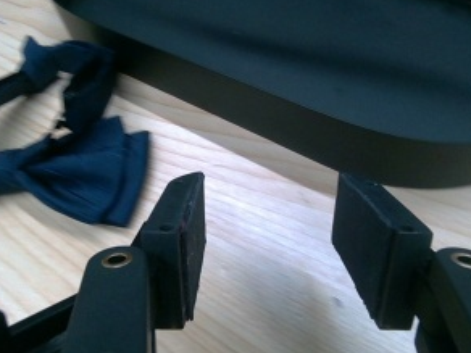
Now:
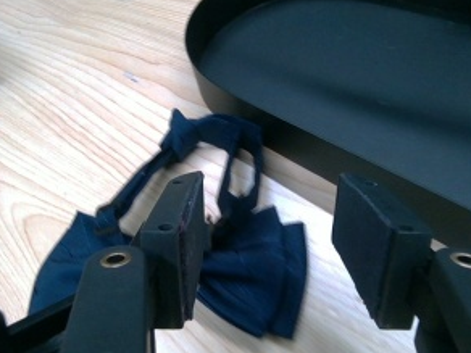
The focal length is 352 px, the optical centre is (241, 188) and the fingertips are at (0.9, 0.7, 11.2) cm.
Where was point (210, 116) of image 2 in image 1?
[65, 43]
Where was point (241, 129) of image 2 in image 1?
[95, 55]
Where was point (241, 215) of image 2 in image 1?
[86, 126]
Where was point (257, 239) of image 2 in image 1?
[99, 145]
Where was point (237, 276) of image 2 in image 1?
[77, 176]
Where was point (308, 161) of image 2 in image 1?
[166, 84]
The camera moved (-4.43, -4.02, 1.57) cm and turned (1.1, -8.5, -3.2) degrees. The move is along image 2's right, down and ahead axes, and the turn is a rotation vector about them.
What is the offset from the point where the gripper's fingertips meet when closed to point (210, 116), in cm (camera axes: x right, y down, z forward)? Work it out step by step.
In image 1: (65, 43)
Lens distortion: small
Corrected for the turn = (65, 43) rotated by (-1.1, 8.5, 3.2) degrees = (135, 51)
Shift in x = 135 - 210 = -75 px
Pixels from centre = 135 - 241 = -106 px
Depth = (focal length * move right - pixels from centre * move ahead) / shift = (352 * (-4.43) - (-106) * 1.57) / (-75) = (-1559.36 - (-166.42)) / (-75) = -1392.94 / (-75) = 18.6 cm
Right of the camera = (x - centre x) * depth / focal length = (210 - 241) * 18.6 / 352 = -1.6 cm
Down from the camera = (y - centre y) * depth / focal length = (116 - 188) * 18.6 / 352 = -3.8 cm
Offset = (right, down, depth) - fingertips = (-1.6, -3.8, 18.6) - (0.9, 0.7, 11.2) = (-2.5, -4.5, 7.4) cm
Would closing now pinch that exact spot? no
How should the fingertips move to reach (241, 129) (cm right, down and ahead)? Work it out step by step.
In image 1: (95, 55)
Lens distortion: small
Corrected for the turn = (95, 55) rotated by (-1.1, 8.5, 3.2) degrees = (161, 63)
Shift in x = 161 - 241 = -80 px
Pixels from centre = 161 - 241 = -80 px
Depth = (focal length * move right - pixels from centre * move ahead) / shift = (352 * (-4.43) - (-80) * 1.57) / (-80) = (-1559.36 - (-125.6)) / (-80) = -1433.76 / (-80) = 17.9 cm
Right of the camera = (x - centre x) * depth / focal length = (241 - 241) * 17.9 / 352 = 0.0 cm
Down from the camera = (y - centre y) * depth / focal length = (129 - 188) * 17.9 / 352 = -3.0 cm
Offset = (right, down, depth) - fingertips = (0.0, -3.0, 17.9) - (0.9, 0.7, 11.2) = (-0.9, -3.7, 6.7) cm
Would closing now pinch that exact spot? no
